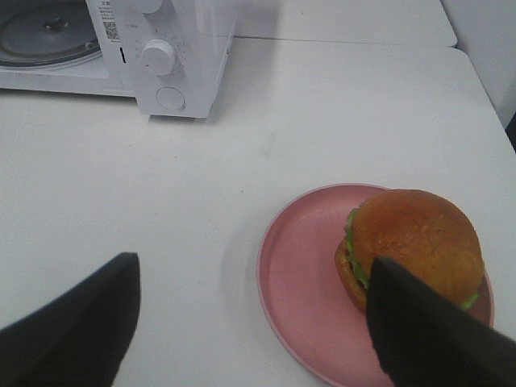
**Question:** Report fingertip-to-round burger range.
A: 20.8 cm B: 43.3 cm
**Answer:** A

**Question:** I need the distance between the fingertips and the shallow pink plate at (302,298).
A: 37.5 cm B: 17.6 cm C: 25.7 cm
**Answer:** C

**Question:** Tell me whether the white microwave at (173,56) is above or below the gripper axis in the wrist view, and how far.
A: up: 3.8 cm B: down: 3.8 cm
**Answer:** A

**Question:** What distance along the pointing axis separates the jaws from the white microwave?
A: 105.3 cm B: 37.6 cm C: 62.9 cm
**Answer:** B

**Question:** On which side, left or right, of the fingers is the white microwave?
A: left B: right
**Answer:** A

